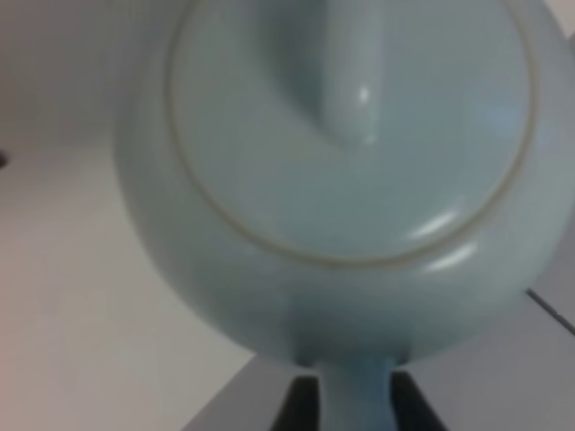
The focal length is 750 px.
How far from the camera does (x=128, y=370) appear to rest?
0.33m

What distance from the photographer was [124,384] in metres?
0.33

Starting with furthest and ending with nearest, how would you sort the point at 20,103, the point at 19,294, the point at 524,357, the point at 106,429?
the point at 524,357
the point at 106,429
the point at 19,294
the point at 20,103

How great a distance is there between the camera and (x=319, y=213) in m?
0.10

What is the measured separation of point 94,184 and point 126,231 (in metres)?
0.03

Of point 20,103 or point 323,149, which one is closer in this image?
point 323,149

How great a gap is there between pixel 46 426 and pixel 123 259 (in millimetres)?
179

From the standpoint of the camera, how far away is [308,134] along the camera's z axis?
102 millimetres

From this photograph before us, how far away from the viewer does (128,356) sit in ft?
1.05

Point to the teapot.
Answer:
(348, 128)

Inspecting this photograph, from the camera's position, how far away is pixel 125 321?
0.998 feet

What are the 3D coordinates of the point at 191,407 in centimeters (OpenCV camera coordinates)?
(-4.9, 9.8, 38.8)

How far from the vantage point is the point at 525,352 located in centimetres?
48.4

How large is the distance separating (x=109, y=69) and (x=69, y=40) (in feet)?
0.05

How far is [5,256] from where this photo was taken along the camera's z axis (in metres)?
0.24

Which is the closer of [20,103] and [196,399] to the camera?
[20,103]

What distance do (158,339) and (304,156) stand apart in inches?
9.50

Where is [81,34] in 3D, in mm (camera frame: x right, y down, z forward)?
(-55, -49, 207)
